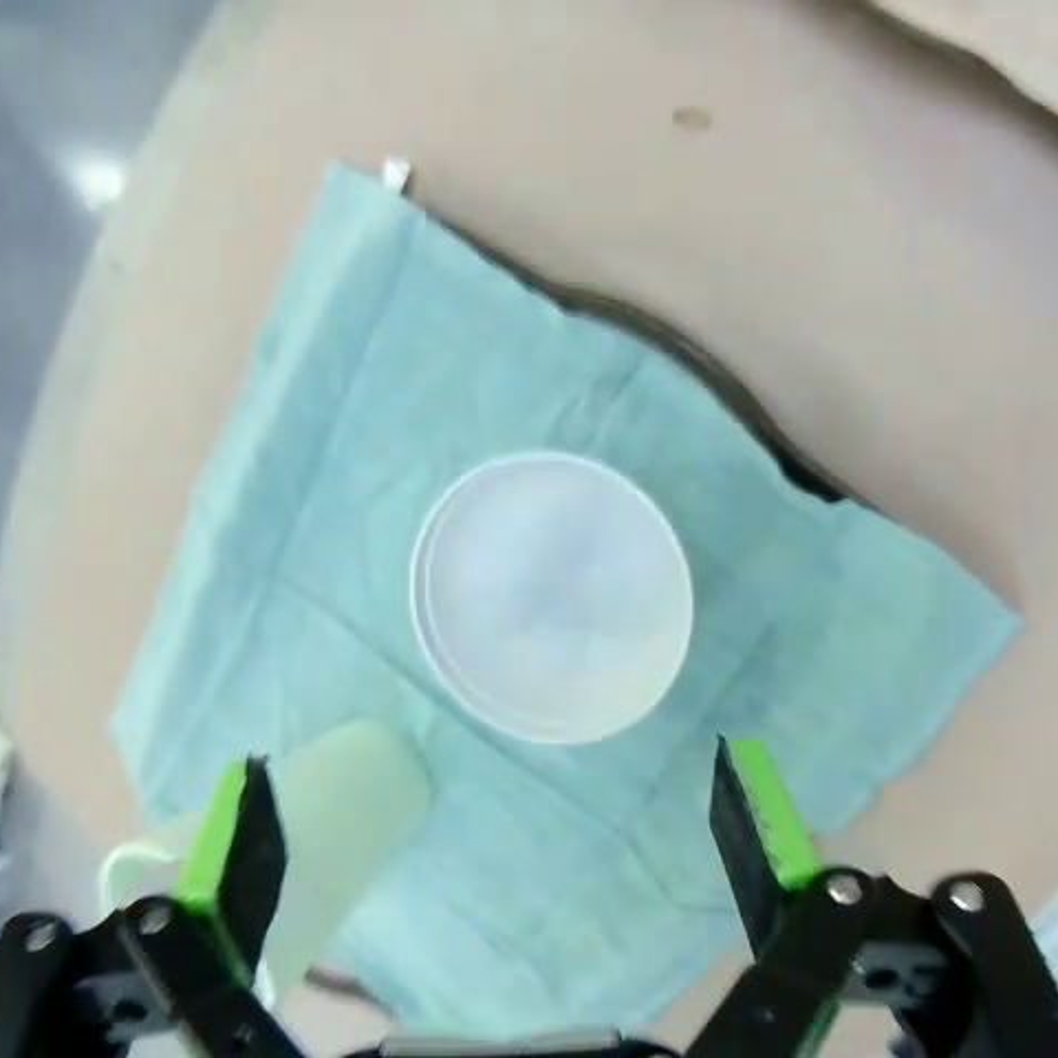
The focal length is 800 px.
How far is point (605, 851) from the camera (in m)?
0.371
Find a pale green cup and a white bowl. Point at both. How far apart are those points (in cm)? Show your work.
Pale green cup: pixel (336, 827), depth ≈ 31.5 cm
White bowl: pixel (549, 598), depth ≈ 35.1 cm
Offset in the image plane ≈ 13.2 cm
Depth offset = 35.1 - 31.5 = 3.6 cm
Straight-line distance = √(offset in the image plane² + depth offset²) = √(13.2² + 3.6²) = 13.7 cm
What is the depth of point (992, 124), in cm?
26.9
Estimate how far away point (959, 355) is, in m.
0.294
